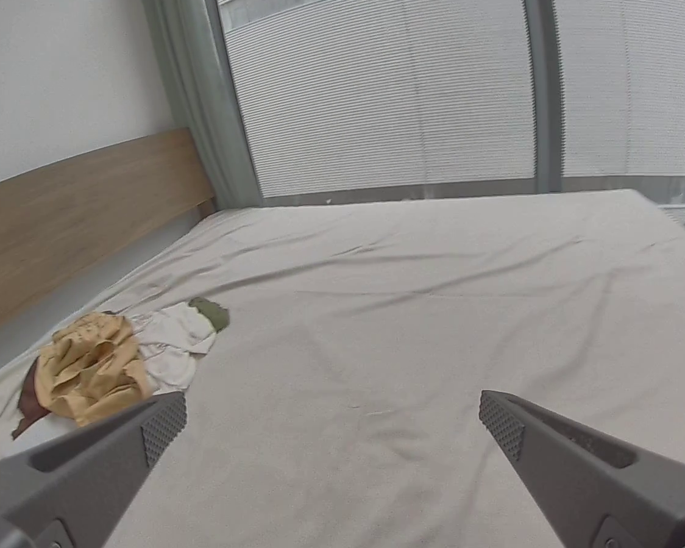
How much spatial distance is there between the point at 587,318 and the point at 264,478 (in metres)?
0.619

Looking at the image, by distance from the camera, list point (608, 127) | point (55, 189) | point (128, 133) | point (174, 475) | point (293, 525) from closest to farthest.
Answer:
point (293, 525), point (174, 475), point (55, 189), point (608, 127), point (128, 133)

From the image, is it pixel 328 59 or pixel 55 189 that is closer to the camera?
pixel 55 189

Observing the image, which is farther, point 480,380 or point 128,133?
point 128,133

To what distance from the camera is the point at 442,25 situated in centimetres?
100.5

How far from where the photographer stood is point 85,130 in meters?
0.939

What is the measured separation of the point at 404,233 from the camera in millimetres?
995

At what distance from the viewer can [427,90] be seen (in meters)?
1.158

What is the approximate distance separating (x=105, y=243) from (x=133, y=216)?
17.1 centimetres

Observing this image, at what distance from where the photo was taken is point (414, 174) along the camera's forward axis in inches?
52.95

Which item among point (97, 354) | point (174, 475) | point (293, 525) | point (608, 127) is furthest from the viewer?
point (608, 127)

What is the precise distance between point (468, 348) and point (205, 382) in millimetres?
493

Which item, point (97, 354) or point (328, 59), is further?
point (328, 59)

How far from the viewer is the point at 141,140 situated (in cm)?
113.3

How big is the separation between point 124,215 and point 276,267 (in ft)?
2.343

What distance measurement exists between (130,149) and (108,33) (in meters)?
0.565

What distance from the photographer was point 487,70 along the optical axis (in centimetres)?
105.2

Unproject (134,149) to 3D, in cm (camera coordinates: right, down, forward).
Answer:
(-87.7, -50.7, 110.6)

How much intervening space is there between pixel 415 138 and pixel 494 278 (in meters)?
0.826

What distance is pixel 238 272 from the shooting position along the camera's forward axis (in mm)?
939

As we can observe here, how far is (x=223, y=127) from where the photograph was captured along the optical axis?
1316mm

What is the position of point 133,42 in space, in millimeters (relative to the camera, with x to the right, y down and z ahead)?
(-985, -1057, 1061)

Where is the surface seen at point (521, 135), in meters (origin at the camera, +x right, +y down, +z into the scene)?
(0.759, -0.562, 1.142)
